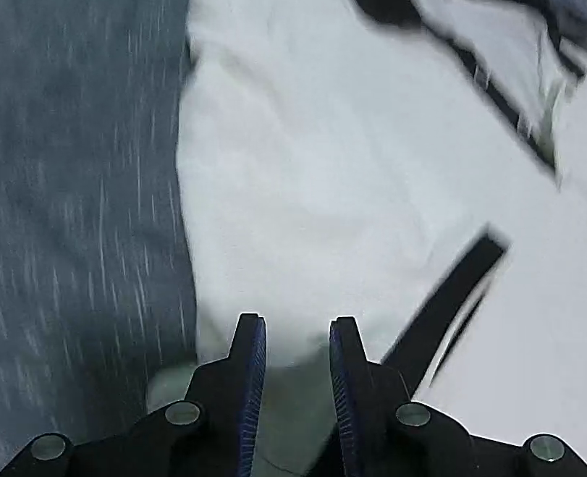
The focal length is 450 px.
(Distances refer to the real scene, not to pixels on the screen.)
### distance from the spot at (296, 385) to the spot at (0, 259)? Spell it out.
Twelve centimetres

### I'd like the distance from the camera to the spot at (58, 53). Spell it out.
Nineteen centimetres

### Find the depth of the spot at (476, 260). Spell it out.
Twenty centimetres

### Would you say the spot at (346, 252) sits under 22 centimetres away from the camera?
Yes

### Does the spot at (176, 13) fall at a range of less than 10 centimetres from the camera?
No

